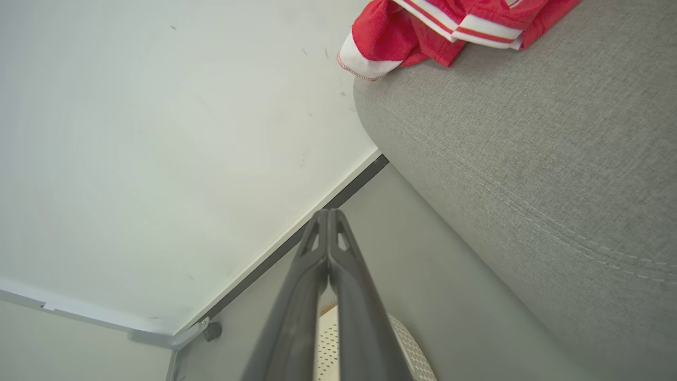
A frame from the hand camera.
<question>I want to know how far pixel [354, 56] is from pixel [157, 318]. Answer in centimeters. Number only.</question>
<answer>111.0</answer>
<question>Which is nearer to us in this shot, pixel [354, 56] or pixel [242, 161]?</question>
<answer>pixel [354, 56]</answer>
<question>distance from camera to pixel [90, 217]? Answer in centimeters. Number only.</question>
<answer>65.0</answer>
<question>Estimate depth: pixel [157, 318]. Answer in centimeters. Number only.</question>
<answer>93.4</answer>
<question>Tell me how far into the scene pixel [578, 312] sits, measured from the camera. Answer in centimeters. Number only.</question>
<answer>16.2</answer>
